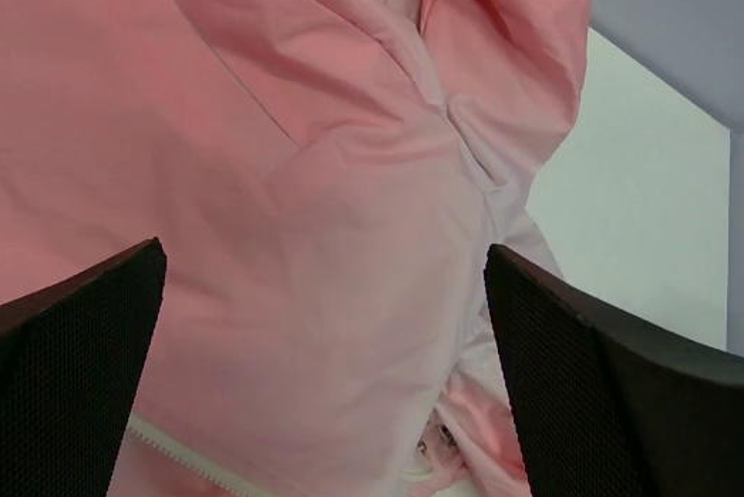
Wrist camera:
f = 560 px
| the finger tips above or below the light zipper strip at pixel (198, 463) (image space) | Above. |
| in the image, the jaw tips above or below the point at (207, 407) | Above. |
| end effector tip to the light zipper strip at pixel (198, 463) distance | 8 inches. |
